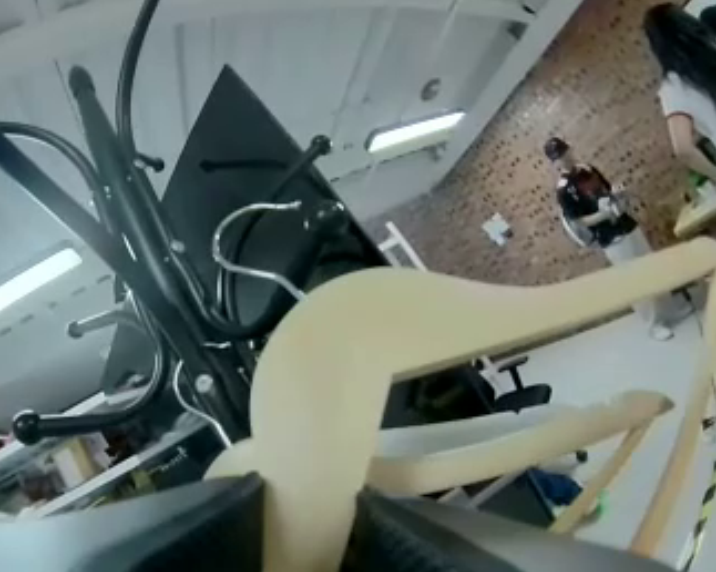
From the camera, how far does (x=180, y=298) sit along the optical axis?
0.682 feet

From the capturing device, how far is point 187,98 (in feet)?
5.301

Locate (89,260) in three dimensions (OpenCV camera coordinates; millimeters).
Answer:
(-2030, -223, 2075)

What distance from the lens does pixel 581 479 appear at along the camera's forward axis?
4.981 feet

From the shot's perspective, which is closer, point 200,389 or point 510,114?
point 200,389

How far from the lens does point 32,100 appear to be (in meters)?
0.978

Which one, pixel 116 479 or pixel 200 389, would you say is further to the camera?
pixel 116 479

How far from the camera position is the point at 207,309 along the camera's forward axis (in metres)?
0.213

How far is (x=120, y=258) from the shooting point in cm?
18.1

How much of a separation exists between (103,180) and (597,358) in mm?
3465

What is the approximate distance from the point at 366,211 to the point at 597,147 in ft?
8.188

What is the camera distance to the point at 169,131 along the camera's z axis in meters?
1.725

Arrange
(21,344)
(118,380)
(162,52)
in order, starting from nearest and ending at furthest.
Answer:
(118,380) < (162,52) < (21,344)

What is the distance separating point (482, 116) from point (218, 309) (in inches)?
154.95

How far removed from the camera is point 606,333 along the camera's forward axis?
9.748 feet

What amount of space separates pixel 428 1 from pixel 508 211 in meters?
2.469

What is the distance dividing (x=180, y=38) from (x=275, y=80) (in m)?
0.697

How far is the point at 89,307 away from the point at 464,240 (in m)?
4.247

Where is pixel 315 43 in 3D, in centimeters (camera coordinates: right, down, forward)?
(-22.0, -149.9, 181.5)

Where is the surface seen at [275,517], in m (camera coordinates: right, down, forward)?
(-0.025, 0.077, 0.094)

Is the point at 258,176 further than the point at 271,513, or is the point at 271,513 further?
the point at 258,176

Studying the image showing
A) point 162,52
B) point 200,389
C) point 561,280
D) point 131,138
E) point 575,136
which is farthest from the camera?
point 561,280

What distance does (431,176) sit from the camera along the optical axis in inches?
169.05
